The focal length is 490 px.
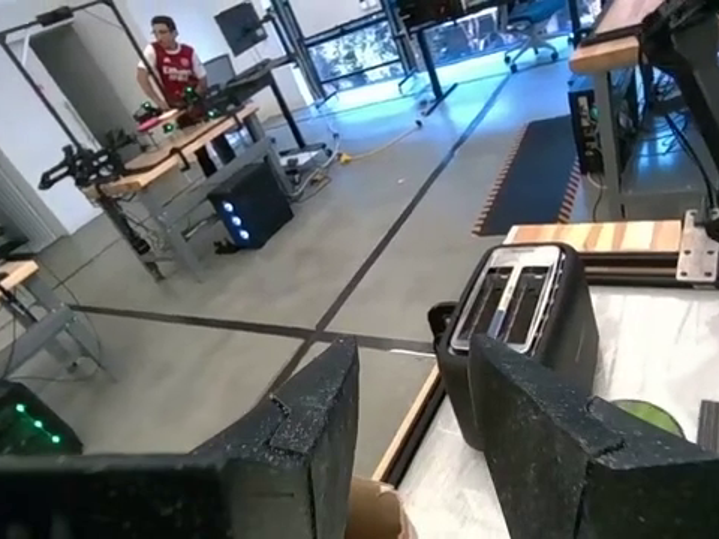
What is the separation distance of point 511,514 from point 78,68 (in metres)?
4.931

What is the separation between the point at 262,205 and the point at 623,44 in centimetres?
240.0

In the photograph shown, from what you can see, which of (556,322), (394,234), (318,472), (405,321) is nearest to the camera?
(318,472)

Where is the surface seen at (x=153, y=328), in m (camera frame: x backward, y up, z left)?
(-3.123, -0.380, 1.322)

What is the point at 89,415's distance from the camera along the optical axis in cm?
260.3

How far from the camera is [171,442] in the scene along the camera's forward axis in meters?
2.172

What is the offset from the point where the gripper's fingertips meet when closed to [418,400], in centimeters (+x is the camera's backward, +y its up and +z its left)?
(-61.9, -17.7, -7.7)

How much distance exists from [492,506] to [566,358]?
202mm

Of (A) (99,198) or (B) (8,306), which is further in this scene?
(A) (99,198)

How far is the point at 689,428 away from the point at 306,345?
1911 millimetres

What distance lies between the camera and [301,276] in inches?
113.42

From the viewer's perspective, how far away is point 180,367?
2644mm

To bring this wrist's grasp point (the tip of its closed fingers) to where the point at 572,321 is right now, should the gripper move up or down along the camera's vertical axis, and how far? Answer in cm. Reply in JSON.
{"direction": "down", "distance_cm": 4.0}

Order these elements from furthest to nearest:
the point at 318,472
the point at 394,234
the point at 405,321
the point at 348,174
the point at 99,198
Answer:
the point at 348,174
the point at 99,198
the point at 394,234
the point at 405,321
the point at 318,472

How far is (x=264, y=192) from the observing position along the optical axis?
3.401 meters

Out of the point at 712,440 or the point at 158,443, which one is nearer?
the point at 712,440

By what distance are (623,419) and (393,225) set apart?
288.8 cm

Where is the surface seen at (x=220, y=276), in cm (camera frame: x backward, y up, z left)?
(-332.7, -4.6, 94.5)

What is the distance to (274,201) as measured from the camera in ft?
11.395

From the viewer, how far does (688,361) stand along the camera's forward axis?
2.065ft

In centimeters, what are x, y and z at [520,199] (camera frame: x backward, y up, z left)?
(-257.7, 37.2, -86.0)

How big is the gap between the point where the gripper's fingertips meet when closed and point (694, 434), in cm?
60.7

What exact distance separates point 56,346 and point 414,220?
7.189ft

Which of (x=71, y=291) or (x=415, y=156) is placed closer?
(x=415, y=156)

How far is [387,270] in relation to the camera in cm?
257.4

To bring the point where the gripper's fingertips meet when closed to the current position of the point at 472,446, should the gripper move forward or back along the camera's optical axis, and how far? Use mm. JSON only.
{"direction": "forward", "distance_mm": 515}

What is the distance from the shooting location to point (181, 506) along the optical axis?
36 mm
